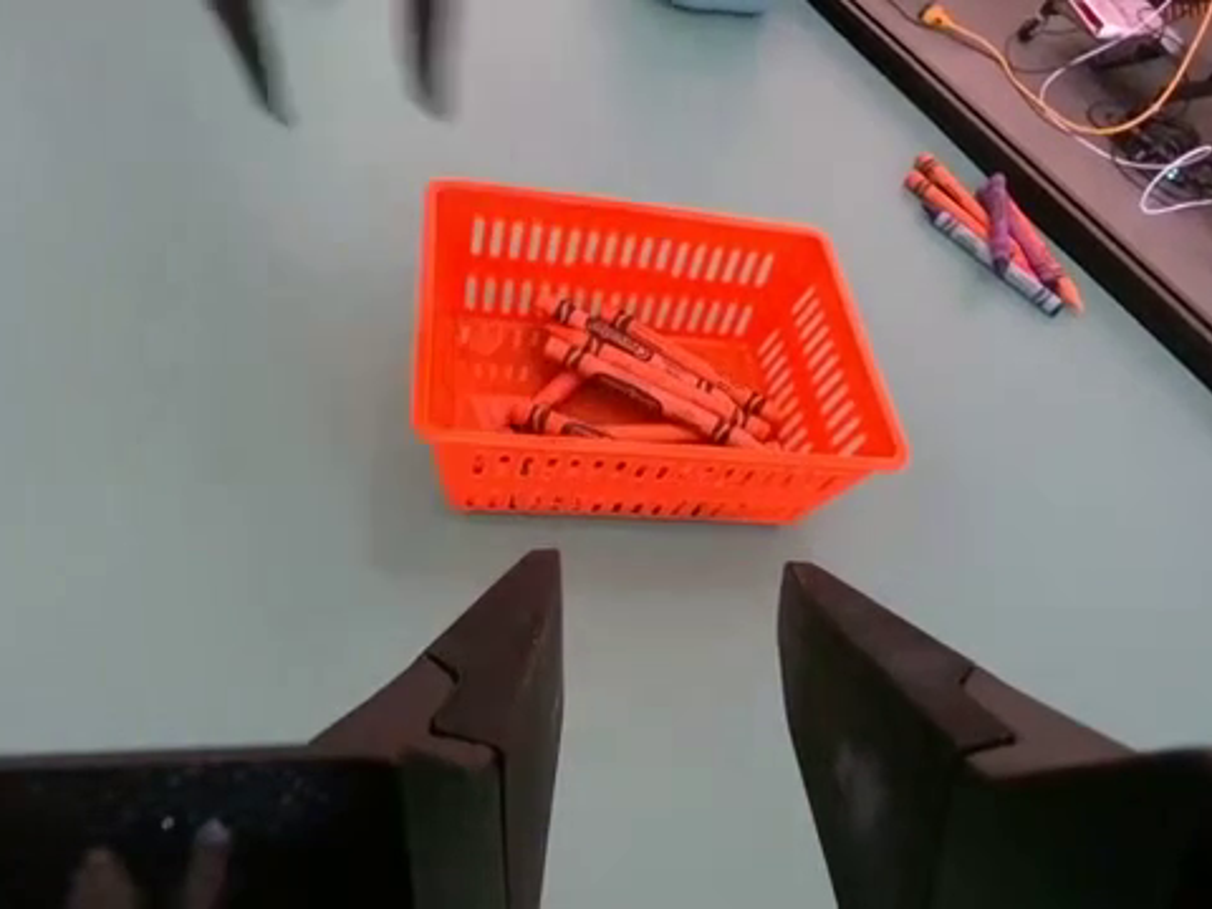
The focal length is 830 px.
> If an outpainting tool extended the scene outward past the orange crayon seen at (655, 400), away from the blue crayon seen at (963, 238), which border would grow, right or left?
left
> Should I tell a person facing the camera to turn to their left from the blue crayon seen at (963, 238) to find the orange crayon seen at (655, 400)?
no
